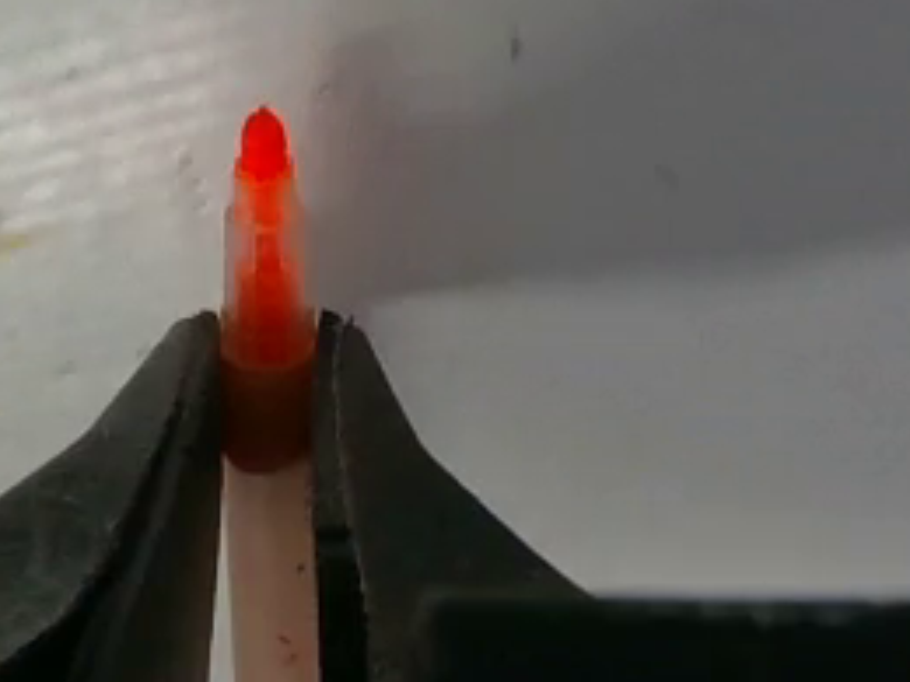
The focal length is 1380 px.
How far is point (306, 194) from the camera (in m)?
0.155
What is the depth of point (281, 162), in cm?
14.6
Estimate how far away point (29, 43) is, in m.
0.150
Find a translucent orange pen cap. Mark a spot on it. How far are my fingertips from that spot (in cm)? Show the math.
Where the fingertips would meet: at (269, 355), depth ≈ 14.9 cm
Translucent orange pen cap: at (264, 316), depth ≈ 13.8 cm
Forward = object depth - fingertip depth = 13.8 - 14.9 = -1.1 cm
Right of the fingertips ≈ 0.0 cm
Down from the fingertips ≈ -0.5 cm
Distance = √(forward² + right² + down²) = √((-1.1)² + 0.0² + (-0.5)²) = 1.2 cm
